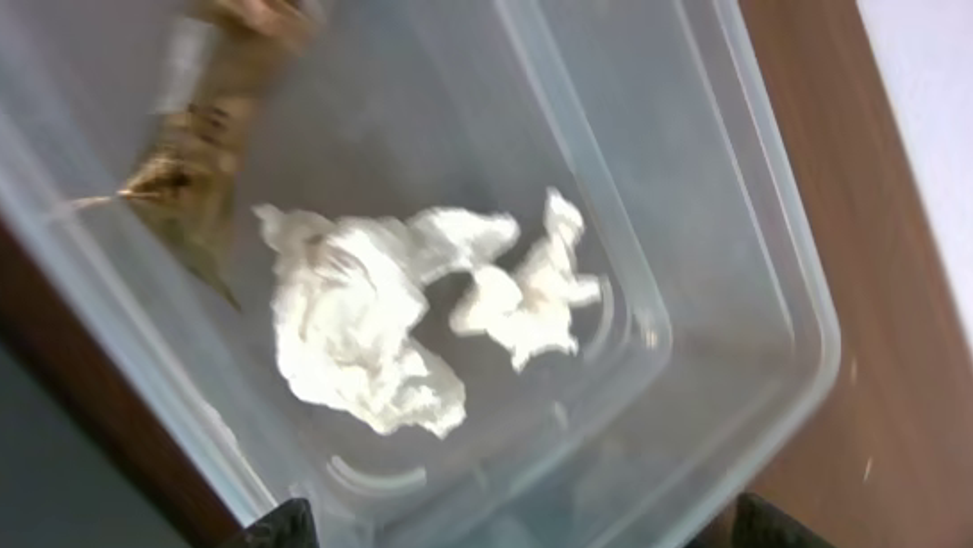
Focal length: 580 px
Input: If you spun the picture half a turn, which of the tissue located at (x=384, y=313) or the blurred brown scrap located at (x=197, y=152) would sit lower in the frame?
Output: the blurred brown scrap
Input: If you swept your gaze across the photo from one side edge to the other, which edge, right or left, should you start from to reach the blurred brown scrap located at (x=197, y=152) as late as possible?
Output: right
Input: Cropping away the half of the image without the part of the tub located at (x=740, y=268), which half would be kept, left or right?
Output: right
Input: Sweeping your eyes across the image from right to left, which do you reach first, the tissue located at (x=384, y=313) or the blurred brown scrap located at (x=197, y=152)?
Output: the tissue
Input: If the arm reached for the image centre instead of the tub located at (x=740, y=268), which way would it be off from the tub located at (x=740, y=268), left or right?
Output: left
